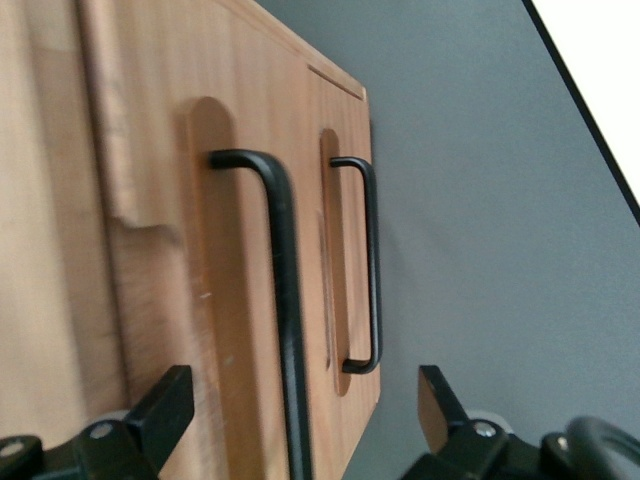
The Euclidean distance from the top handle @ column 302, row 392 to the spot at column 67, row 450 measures 8.1 centimetres.
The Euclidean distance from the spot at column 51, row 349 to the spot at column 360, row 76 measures 36.8 centimetres.
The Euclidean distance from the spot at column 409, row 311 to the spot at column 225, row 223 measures 29.2 centimetres.
